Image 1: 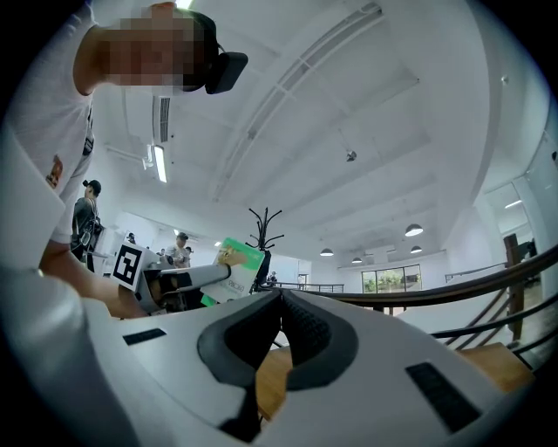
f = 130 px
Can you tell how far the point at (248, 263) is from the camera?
0.22m
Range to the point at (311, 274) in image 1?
6.87m
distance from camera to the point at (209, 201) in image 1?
5.00m
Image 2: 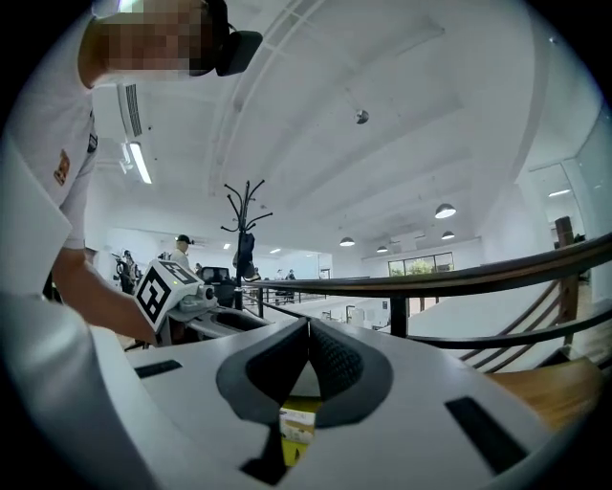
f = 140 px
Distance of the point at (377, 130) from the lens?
2.51m
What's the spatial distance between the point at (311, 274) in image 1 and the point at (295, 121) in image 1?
6.82m
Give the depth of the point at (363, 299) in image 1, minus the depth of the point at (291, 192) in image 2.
-4.12m
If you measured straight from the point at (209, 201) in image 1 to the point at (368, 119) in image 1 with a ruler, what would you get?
5.72m
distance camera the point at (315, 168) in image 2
3.76m
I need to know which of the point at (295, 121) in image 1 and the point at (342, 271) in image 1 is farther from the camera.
the point at (342, 271) in image 1
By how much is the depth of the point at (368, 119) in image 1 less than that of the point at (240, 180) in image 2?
1.93m
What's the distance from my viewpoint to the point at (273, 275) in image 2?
6.90m
